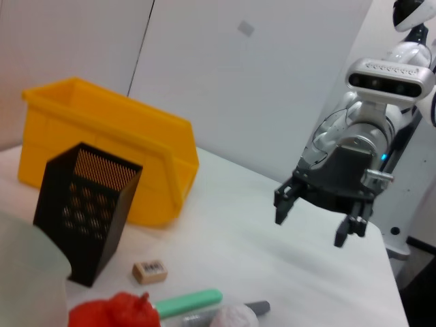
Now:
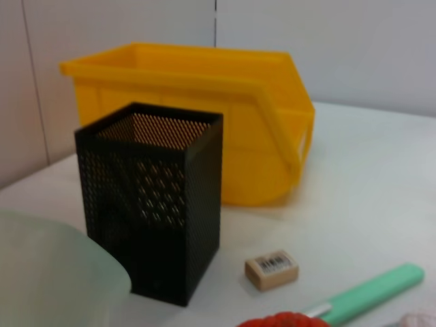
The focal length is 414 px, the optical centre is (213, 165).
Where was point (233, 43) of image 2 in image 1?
[149, 84]
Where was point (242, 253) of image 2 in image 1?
[132, 257]
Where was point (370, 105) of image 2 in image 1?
[241, 161]
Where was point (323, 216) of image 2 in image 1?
[190, 241]
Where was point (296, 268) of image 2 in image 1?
[166, 273]
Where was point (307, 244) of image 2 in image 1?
[175, 259]
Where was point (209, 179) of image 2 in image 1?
[125, 207]
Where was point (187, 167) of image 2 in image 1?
[118, 201]
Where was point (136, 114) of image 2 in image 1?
[81, 149]
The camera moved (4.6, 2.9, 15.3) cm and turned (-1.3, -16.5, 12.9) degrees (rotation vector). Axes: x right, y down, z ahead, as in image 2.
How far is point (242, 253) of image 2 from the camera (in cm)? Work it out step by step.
In image 1: (132, 257)
Lens distortion: small
Without the rotation = (132, 257) rotated by (1.3, 16.5, -12.9) degrees = (273, 249)
Parallax in x = 273 - 242 = 31 px
Pixels from centre = 273 - 213 = 60 px
Depth = (focal length * move right - pixels from centre * move ahead) / parallax = (414 * 4.6 - 60 * 15.3) / 31 = (1904.4 - 918) / 31 = 986.4 / 31 = 31.8 cm
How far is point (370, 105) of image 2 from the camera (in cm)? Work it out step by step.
In image 1: (241, 161)
Lens distortion: small
Without the rotation = (241, 161) rotated by (1.3, 16.5, -12.9) degrees = (363, 130)
Parallax in y = 130 - 105 = 25 px
Pixels from centre = 130 - 165 = -35 px
Depth = (focal length * move down - pixels from centre * move ahead) / parallax = (414 * 2.9 - (-35) * 15.3) / 25 = (1200.6 - (-535.5)) / 25 = 1736.1 / 25 = 69.4 cm
